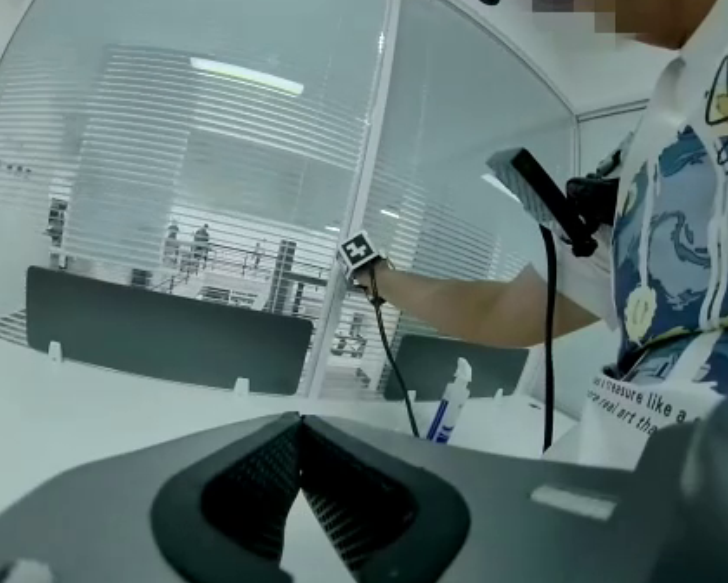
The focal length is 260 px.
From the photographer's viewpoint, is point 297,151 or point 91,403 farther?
point 297,151

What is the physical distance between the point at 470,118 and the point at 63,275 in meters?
1.401

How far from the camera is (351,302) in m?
0.778

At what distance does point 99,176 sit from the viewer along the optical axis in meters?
0.407

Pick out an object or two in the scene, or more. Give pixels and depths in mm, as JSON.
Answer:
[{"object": "spray bottle", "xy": [453, 403], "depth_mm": 666}]

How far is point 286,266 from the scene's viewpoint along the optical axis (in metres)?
0.674

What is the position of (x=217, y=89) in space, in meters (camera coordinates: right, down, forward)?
(-0.355, -0.545, 0.512)

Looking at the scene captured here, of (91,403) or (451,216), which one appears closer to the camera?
(91,403)

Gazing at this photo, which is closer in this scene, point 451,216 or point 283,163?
point 283,163

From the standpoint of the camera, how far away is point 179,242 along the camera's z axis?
0.535 meters

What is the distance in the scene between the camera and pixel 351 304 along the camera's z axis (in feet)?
2.554

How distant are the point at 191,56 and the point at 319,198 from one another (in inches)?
21.71

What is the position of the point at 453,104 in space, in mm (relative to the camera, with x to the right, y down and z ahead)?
(357, -671, 855)

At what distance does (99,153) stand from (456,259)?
3.748 feet

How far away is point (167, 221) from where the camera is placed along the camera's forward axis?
1.684 ft

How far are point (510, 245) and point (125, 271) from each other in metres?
1.350

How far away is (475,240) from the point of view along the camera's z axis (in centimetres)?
97.5

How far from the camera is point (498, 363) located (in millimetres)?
1108
